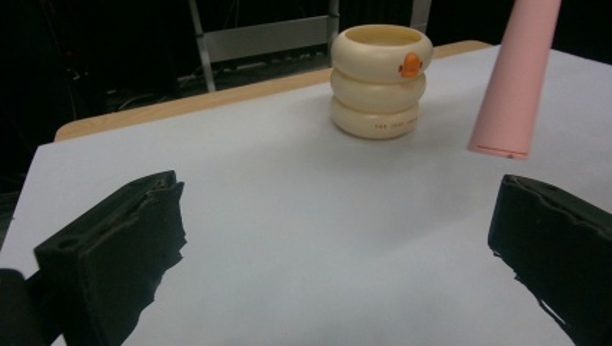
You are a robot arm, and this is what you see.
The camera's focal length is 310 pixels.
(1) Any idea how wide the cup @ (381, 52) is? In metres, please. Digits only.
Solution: 0.096
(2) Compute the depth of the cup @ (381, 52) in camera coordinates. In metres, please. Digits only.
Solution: 0.287
